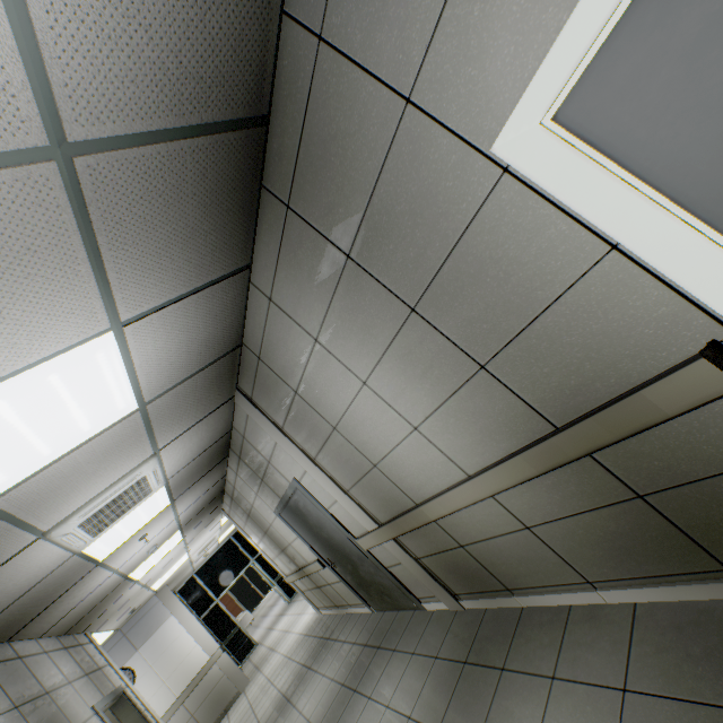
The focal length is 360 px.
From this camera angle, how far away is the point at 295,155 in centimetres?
193

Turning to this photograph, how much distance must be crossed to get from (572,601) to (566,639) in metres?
0.25

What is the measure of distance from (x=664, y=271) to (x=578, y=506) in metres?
1.41

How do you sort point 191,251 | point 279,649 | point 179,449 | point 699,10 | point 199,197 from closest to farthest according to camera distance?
point 699,10 < point 199,197 < point 191,251 < point 179,449 < point 279,649

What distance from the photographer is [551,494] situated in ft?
6.98

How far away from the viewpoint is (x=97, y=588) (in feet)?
16.9

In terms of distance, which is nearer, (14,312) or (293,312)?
(14,312)

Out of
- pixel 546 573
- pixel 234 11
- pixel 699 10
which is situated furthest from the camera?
pixel 546 573

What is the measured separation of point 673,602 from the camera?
1.97 m

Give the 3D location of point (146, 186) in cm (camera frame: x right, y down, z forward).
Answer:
(-96, -78, 161)

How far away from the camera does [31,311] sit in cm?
159

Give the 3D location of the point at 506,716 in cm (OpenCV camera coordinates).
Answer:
(93, 228, 232)

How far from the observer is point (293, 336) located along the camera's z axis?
9.41ft

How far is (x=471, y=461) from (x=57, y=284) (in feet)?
8.01

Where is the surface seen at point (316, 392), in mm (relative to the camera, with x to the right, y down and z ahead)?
(-385, 268, 3117)

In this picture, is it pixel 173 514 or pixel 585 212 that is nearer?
pixel 585 212

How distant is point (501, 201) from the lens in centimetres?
145

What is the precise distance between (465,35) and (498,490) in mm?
2280

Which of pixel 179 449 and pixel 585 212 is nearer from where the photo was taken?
pixel 585 212

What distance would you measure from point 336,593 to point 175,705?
5.97 meters

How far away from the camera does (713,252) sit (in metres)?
1.14

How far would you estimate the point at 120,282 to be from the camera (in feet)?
6.09

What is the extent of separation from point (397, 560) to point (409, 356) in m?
2.90
